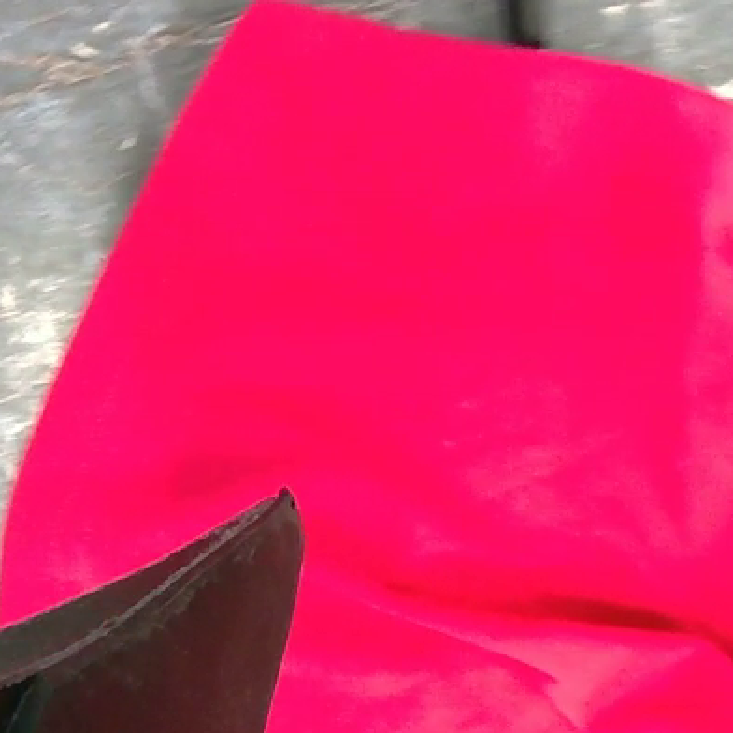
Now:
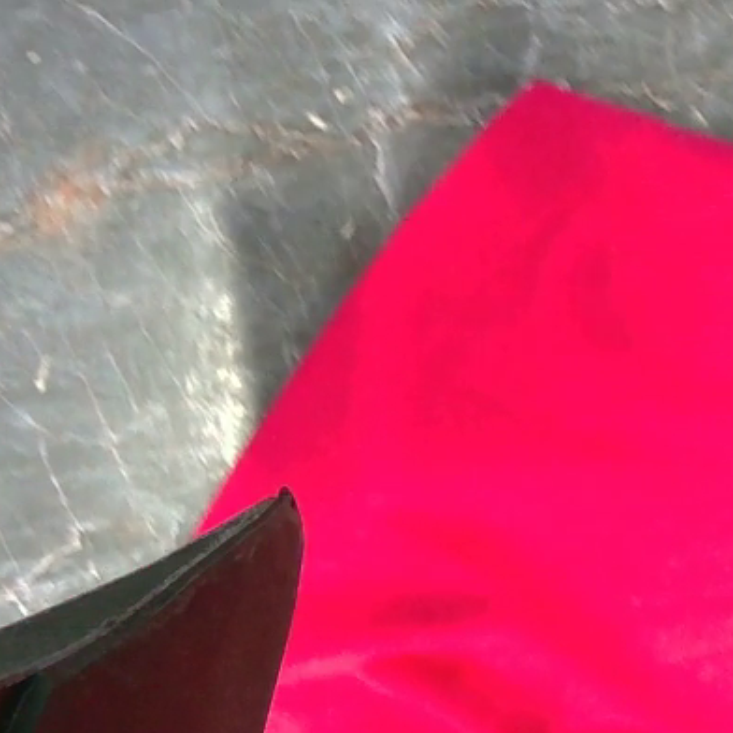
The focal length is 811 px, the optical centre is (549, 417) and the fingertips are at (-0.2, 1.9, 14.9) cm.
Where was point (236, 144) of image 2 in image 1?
[12, 75]
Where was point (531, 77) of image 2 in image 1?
out of view
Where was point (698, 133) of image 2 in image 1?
[410, 32]
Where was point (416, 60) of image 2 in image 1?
out of view
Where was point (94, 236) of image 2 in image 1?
out of view
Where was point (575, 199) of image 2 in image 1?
[319, 94]
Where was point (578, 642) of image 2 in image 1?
[403, 487]
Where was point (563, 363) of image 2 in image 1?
[336, 236]
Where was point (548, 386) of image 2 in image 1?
[327, 257]
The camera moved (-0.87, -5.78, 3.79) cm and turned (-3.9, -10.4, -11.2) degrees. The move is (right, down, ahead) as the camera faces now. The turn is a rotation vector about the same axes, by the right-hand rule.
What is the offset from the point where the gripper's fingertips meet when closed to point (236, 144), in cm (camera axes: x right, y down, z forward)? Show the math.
Same point in image 1: (12, 75)
Lens distortion: small
Without the rotation = (12, 75) rotated by (3.9, 10.4, 11.2) degrees = (263, -38)
Disparity in y = -38 - 144 = -182 px
Pixels from centre = -38 - 417 = -455 px
Depth = (focal length · move down - pixels from centre · move ahead) / disparity = (811 · (-5.78) - (-455) · 3.79) / (-182) = (-4687.58 - (-1724.45)) / (-182) = -2963.13 / (-182) = 16.3 cm
Right of the camera = (x - centre x) · depth / focal length = (236 - 549) · 16.3 / 811 = -6.3 cm
Down from the camera = (y - centre y) · depth / focal length = (144 - 417) · 16.3 / 811 = -5.5 cm
From the fingertips = (right, down, depth) - fingertips = (-6.3, -5.5, 16.3) - (-0.2, 1.9, 14.9) = (-6.1, -7.4, 1.4) cm
Between the fingers? no
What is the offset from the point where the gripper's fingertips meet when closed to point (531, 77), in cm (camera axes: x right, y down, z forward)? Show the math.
Same point in image 1: out of view, so can't triangulate
Depth by eye ≈ 16.5 cm
Right of the camera = (x - centre x) · depth / focal length = (531 - 549) · 16.5 / 811 = -0.4 cm
Down from the camera = (y - centre y) · depth / focal length = (77 - 417) · 16.5 / 811 = -6.9 cm
From the fingertips = (right, down, depth) - fingertips = (-0.4, -6.9, 16.5) - (-0.2, 1.9, 14.9) = (-0.2, -8.8, 1.6) cm
Between the fingers? no
